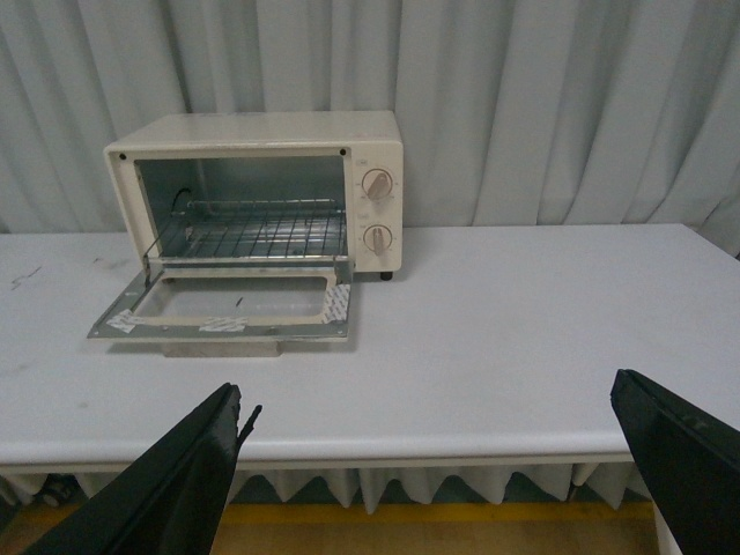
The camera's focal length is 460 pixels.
Please give distance of the surface at column 665, row 219 from the surface at column 561, row 232. In cm, please. Reply in plain English. Answer: The surface at column 665, row 219 and the surface at column 561, row 232 are 17.5 cm apart.
I want to know how far the surface at column 434, row 250 is from the surface at column 29, row 407. In cm, please. Reply in plain English. Answer: A string stretched from the surface at column 434, row 250 to the surface at column 29, row 407 would measure 57.7 cm.
which of the surface at column 622, row 385 and the surface at column 328, row 231 does the camera see from farther away
Reply in plain English. Answer: Between the surface at column 622, row 385 and the surface at column 328, row 231, the one lying at greater depth is the surface at column 328, row 231.
What's the depth to the surface at column 561, row 232 in cm? Reply in plain English. Answer: Looking through the camera, the surface at column 561, row 232 is about 82.4 cm away.
Estimate how far from the lens the surface at column 29, row 407 is. In cm, please. Reply in plain English. Answer: Relative to the camera, the surface at column 29, row 407 sits at a depth of 46.2 cm.
The surface at column 665, row 219 nearer to the lens than the surface at column 713, row 61? Answer: no
